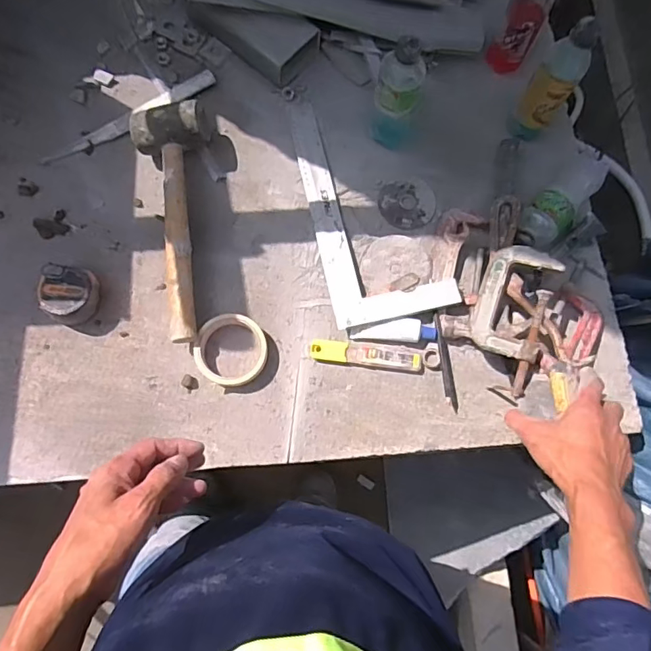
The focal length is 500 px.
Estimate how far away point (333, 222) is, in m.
0.70
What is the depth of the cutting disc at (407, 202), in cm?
71.8
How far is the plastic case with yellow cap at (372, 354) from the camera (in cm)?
66.2
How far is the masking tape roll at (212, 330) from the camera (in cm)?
65.1
